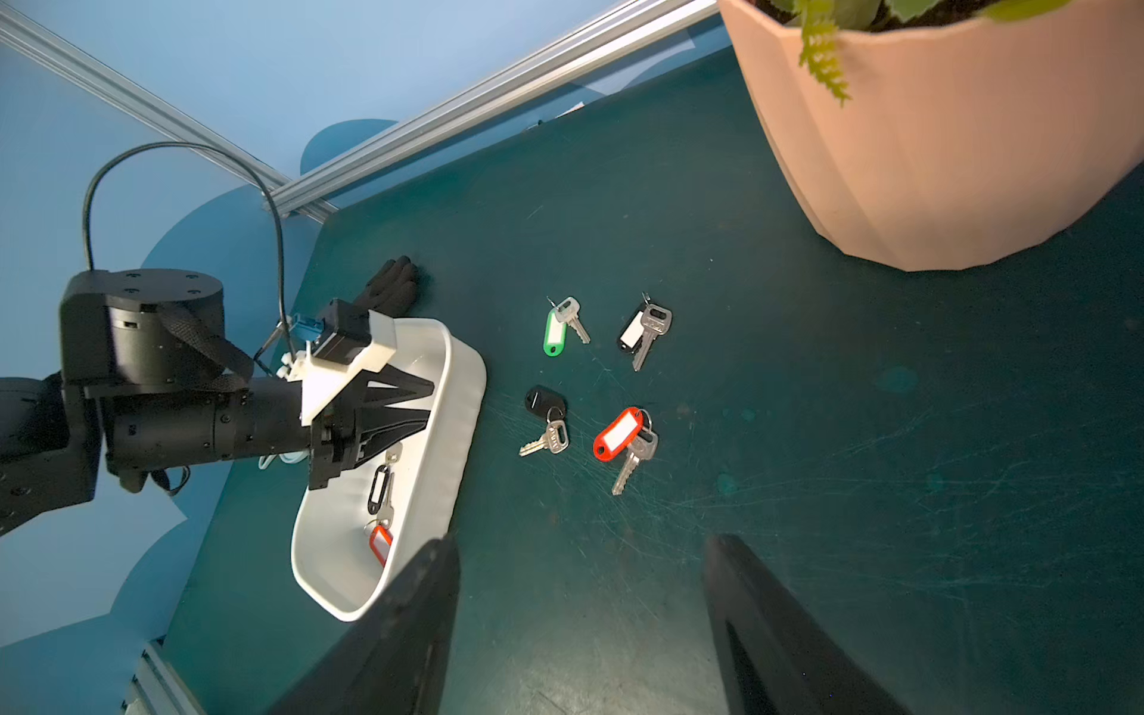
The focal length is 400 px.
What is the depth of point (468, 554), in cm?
36.4
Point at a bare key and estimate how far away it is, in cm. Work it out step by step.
Location: (657, 316)
Edge pixels: (639, 370), (660, 306)
Span in the image = sqrt((660 - 639)^2 + (370 - 306)^2) = 67 px
Real span ≈ 5.4 cm
Depth = focal length * real span / span in the image = 400 * 5.4 / 67 = 32.2 cm
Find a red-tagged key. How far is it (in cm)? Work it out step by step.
Location: (625, 428)
Edge pixels: (596, 456), (642, 413)
Span in the image = sqrt((642 - 596)^2 + (456 - 413)^2) = 63 px
Real span ≈ 5.1 cm
Depth = focal length * real span / span in the image = 400 * 5.1 / 63 = 32.4 cm
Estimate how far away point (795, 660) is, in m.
0.063
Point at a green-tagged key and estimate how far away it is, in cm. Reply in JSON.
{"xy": [554, 333], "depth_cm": 39.3}
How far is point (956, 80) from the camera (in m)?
0.130
